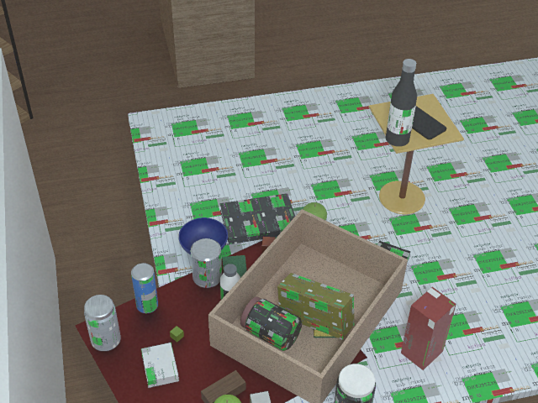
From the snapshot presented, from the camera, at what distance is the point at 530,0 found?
4191mm

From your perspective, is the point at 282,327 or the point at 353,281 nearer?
the point at 282,327

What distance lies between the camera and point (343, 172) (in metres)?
2.425

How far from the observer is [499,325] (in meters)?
2.057

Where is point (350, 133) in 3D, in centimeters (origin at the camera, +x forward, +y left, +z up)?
(254.3, -24.3, 20.3)

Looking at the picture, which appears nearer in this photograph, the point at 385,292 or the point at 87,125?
the point at 385,292

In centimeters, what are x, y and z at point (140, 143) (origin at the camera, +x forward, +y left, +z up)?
(249.9, 37.7, 16.9)

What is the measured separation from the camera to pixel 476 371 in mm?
1965

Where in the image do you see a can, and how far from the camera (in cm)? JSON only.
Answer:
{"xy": [206, 263], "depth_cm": 205.2}

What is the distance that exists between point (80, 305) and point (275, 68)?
1478 mm

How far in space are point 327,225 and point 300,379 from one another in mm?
428

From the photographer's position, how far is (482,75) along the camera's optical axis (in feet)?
9.023

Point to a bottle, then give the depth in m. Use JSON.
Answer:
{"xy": [402, 107], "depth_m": 2.000}

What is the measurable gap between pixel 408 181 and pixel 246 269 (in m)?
0.517

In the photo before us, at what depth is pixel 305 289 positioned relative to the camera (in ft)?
6.476

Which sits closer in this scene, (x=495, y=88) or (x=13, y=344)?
(x=13, y=344)

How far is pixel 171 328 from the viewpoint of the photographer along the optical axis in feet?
6.681

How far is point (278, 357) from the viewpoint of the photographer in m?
1.855

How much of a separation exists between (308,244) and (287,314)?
0.976 feet
